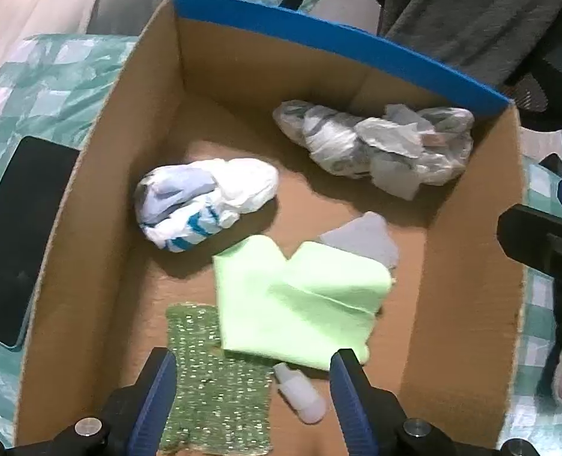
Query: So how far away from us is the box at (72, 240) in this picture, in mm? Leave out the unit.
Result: 151
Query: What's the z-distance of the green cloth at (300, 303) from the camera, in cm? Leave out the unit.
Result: 23.0
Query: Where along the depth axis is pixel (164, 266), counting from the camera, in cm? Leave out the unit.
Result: 24.4
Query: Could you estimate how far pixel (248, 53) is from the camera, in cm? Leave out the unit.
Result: 22.2
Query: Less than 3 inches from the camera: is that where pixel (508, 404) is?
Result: no
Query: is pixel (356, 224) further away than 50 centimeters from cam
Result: no
